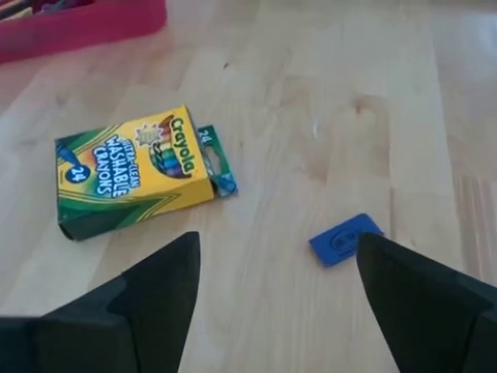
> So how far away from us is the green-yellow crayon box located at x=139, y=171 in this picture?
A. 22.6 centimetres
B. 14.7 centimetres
A
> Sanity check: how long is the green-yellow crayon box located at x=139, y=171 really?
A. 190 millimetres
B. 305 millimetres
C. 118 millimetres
C
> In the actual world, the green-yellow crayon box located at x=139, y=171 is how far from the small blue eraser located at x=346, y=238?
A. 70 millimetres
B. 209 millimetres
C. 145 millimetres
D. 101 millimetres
C
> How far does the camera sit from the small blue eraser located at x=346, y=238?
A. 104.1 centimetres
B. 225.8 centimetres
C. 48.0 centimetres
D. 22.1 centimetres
D
